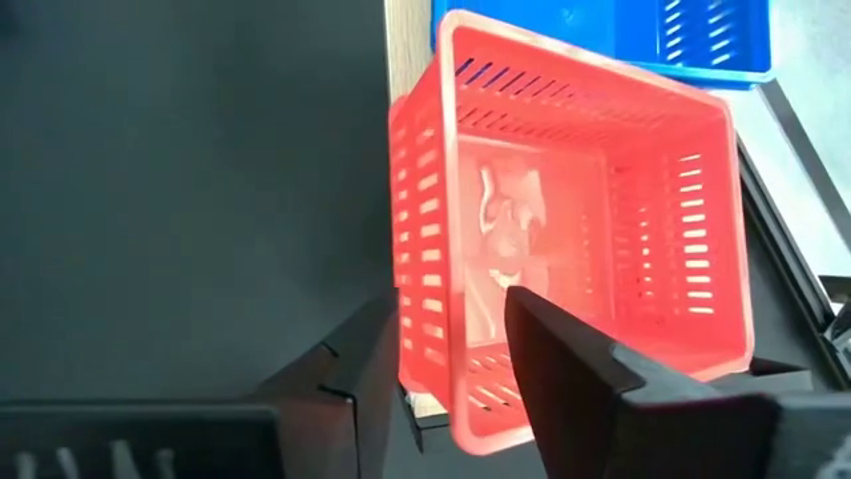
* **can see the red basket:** True.
